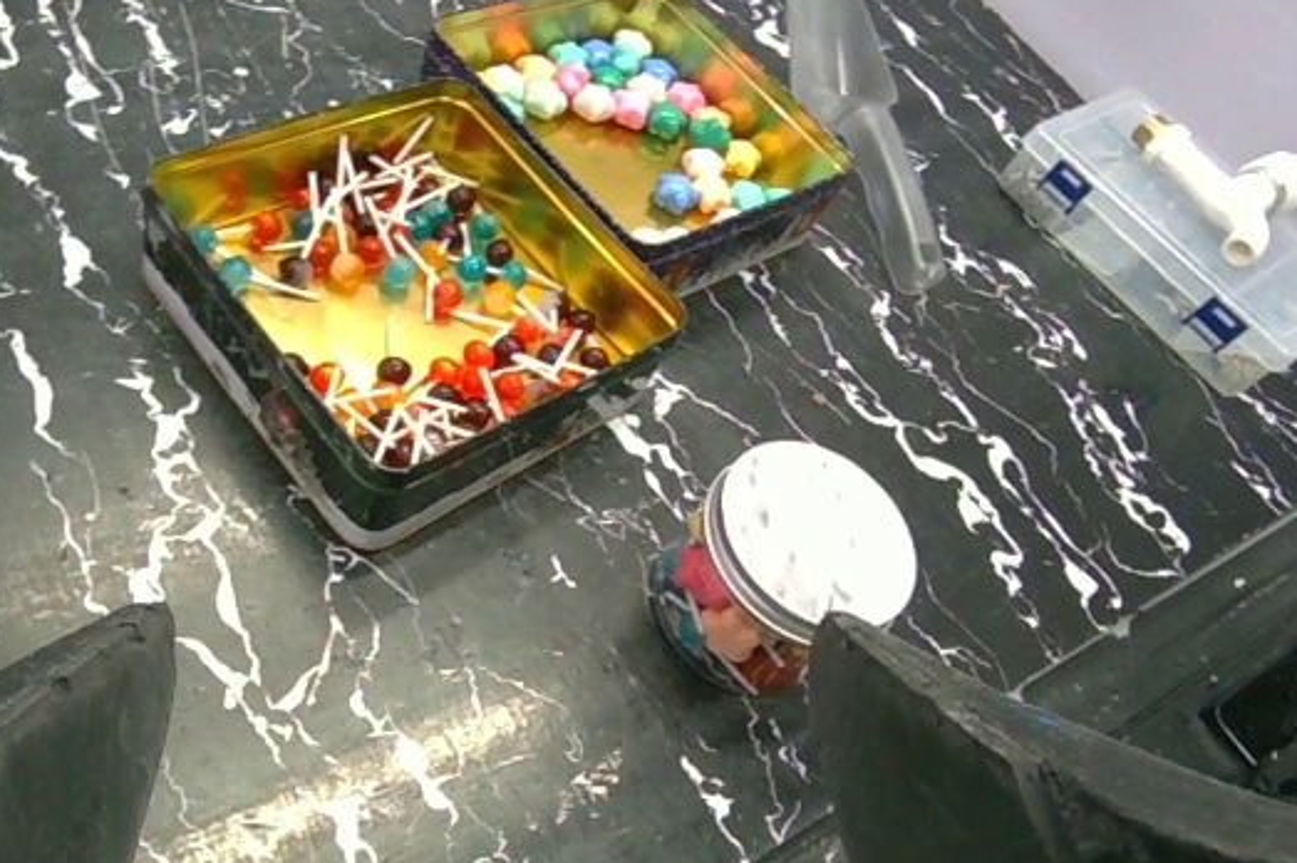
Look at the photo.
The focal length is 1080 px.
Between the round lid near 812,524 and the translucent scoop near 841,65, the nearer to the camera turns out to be the round lid.
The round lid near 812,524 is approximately 8.0 centimetres in width.
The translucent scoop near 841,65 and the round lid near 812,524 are 36.2 centimetres apart.
